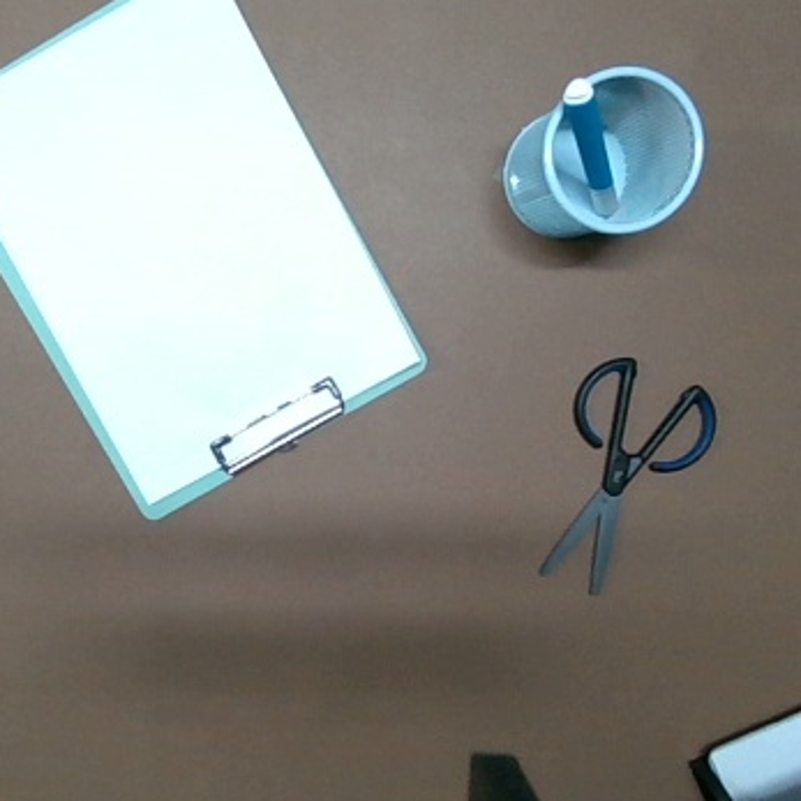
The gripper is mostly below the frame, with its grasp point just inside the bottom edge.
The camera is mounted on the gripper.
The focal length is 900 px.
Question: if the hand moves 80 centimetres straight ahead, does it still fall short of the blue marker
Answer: no

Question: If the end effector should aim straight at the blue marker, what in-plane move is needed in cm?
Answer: right 18.2, up 20.4

